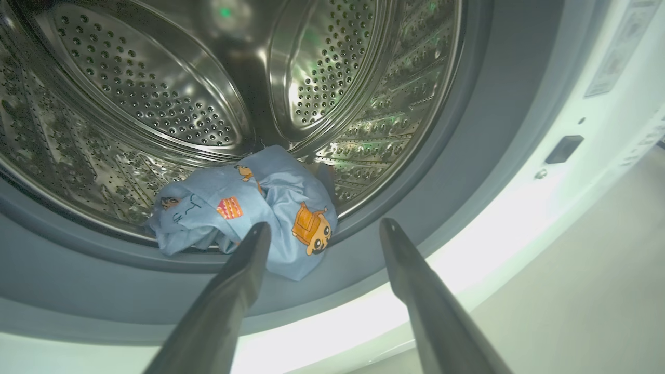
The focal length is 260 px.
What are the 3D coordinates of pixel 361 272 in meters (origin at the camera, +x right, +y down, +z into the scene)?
(0.025, 0.074, 0.203)

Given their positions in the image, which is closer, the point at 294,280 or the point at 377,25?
the point at 294,280

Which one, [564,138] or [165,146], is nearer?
[564,138]

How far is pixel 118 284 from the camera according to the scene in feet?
0.558

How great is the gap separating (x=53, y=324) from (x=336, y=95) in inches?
16.79

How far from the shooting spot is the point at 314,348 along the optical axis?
24.9cm

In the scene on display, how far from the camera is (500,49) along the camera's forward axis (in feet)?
0.389

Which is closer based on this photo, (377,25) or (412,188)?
(412,188)

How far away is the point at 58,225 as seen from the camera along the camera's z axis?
16.4 cm

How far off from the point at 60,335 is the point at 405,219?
9.30 inches

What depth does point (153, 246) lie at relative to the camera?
0.686ft

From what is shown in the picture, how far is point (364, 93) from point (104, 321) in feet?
1.394

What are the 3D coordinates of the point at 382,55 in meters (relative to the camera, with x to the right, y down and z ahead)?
(0.082, -0.196, 0.401)

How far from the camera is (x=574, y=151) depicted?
0.529ft

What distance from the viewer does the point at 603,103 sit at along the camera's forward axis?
13.7 centimetres

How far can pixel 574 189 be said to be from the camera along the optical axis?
17.7cm

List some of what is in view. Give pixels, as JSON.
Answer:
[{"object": "perforated steel drum", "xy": [156, 88]}]

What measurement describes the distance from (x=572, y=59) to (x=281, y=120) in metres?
0.410
